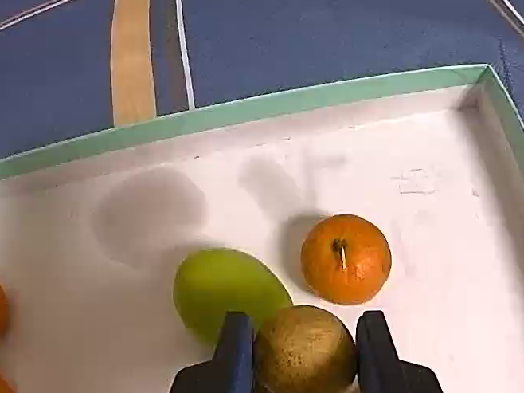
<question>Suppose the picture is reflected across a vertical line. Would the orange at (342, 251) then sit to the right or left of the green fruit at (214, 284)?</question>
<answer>left</answer>
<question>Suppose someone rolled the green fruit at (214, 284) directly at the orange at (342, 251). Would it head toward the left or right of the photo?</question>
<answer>right</answer>
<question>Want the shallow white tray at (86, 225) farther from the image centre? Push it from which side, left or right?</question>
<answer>right</answer>
